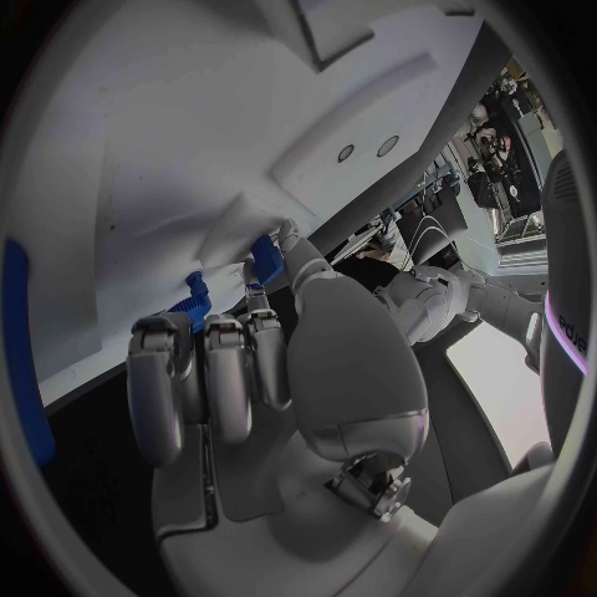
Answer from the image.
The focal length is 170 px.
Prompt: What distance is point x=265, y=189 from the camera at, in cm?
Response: 8.7

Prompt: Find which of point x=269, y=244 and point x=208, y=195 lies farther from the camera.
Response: point x=269, y=244

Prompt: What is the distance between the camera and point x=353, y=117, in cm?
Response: 5.8

